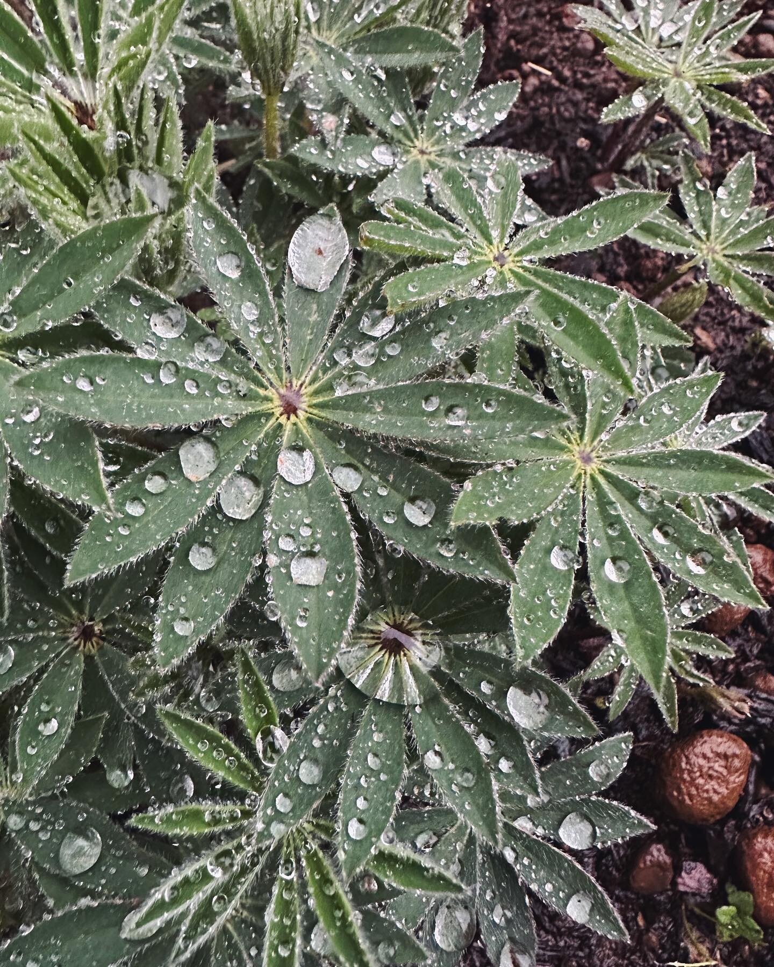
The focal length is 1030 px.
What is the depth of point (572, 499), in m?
0.168
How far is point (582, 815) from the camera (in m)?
0.190
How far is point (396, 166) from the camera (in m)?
0.214
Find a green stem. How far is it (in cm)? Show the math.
Position in the image: (271, 125)
Edges: (271, 94), (271, 158)
Apparent size = 158 - 94 = 64 px
Physical size: about 1.3 cm
Depth = focal length * physical size / apparent size = 1030 * 1.3 / 64 = 20.9 cm
